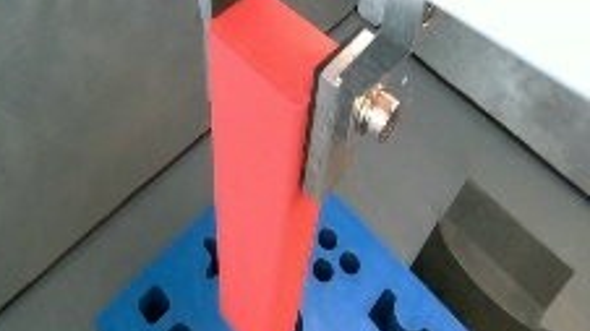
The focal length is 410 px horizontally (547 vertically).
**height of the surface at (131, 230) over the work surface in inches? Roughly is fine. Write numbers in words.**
zero inches

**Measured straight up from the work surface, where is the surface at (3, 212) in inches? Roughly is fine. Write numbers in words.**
two inches

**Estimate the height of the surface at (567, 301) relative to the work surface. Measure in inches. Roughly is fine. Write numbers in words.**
zero inches

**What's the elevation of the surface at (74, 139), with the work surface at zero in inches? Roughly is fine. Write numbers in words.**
two inches

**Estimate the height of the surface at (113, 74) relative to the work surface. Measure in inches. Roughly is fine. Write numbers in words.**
three inches

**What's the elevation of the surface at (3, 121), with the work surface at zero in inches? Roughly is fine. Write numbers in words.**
three inches

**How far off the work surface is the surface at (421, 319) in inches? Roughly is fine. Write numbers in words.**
two inches

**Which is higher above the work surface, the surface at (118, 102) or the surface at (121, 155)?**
the surface at (118, 102)

